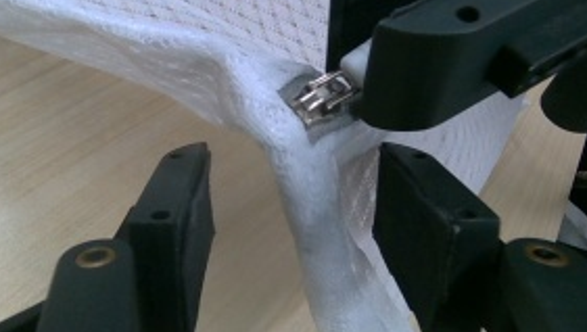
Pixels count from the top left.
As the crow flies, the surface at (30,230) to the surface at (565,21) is 133 mm.
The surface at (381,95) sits 72 mm from the camera.
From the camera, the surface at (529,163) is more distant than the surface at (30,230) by 187 mm.
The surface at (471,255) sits 74 mm from the camera.
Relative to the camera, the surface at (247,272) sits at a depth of 159 mm.
